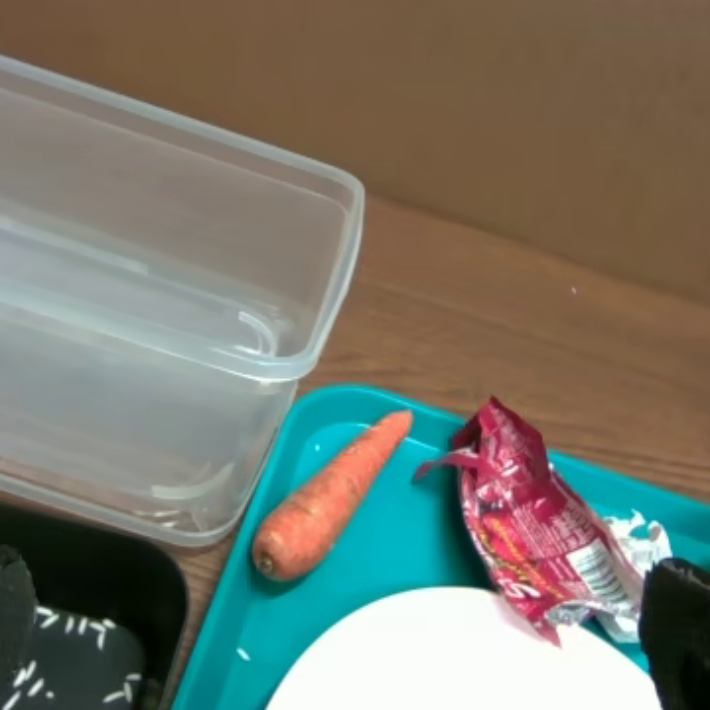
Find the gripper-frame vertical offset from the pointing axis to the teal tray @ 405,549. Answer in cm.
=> down by 13.8 cm
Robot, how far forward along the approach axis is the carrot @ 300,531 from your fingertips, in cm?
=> 12.5 cm
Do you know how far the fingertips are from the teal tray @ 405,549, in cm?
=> 21.2 cm
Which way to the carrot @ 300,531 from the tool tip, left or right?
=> left
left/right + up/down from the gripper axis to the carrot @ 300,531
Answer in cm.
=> left by 1.4 cm, then down by 10.0 cm
